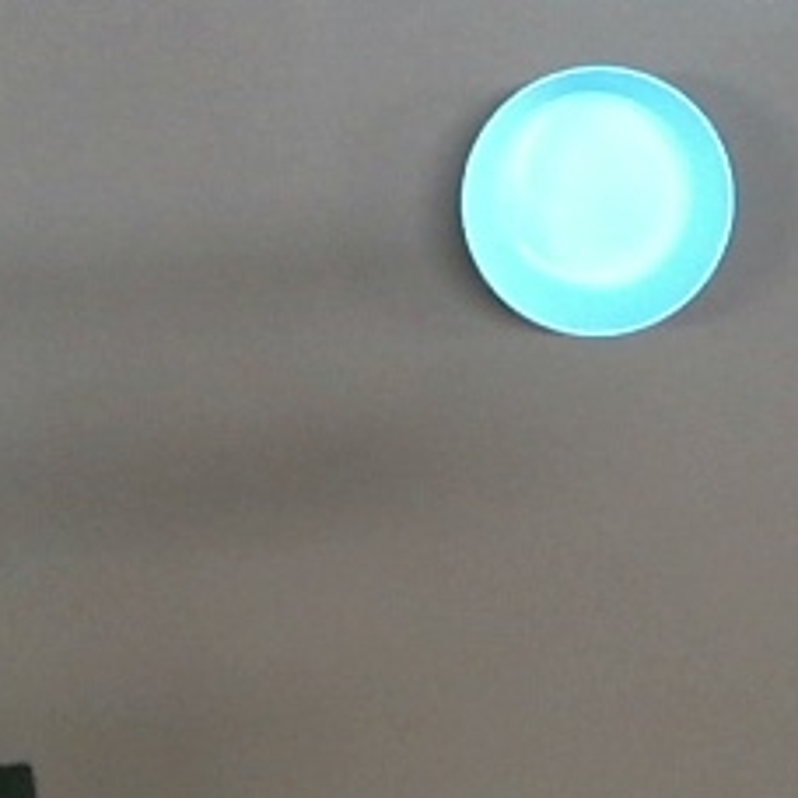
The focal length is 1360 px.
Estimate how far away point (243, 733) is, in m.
0.683
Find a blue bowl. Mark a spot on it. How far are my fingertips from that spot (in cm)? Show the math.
Where the fingertips would meet: at (441, 782), depth ≈ 16.4 cm
Blue bowl: at (596, 187), depth ≈ 62.5 cm
Ahead = object depth - fingertip depth = 62.5 - 16.4 = 46.1 cm
Right of the fingertips ≈ 4.1 cm
Down from the fingertips ≈ -10.7 cm
Total distance = √(ahead² + right² + down²) = √(46.1² + 4.1² + (-10.7)²) = 47.5 cm
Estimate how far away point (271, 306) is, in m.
0.641
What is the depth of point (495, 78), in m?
0.622
